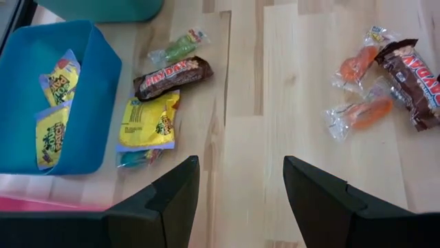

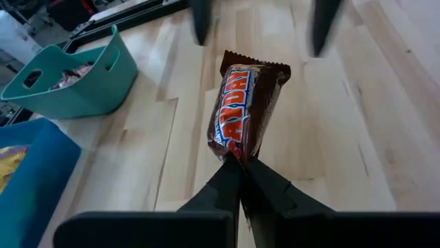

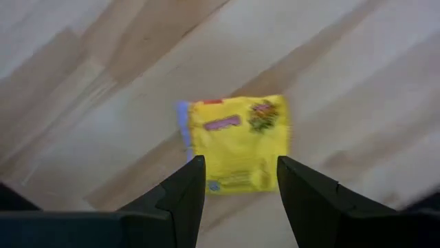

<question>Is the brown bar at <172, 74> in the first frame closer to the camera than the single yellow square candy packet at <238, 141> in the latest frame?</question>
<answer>No</answer>
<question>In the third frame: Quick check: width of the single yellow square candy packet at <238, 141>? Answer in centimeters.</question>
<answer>~7.8 cm</answer>
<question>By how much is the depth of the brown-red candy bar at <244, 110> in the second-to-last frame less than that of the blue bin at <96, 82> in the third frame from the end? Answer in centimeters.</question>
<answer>15.7 cm</answer>
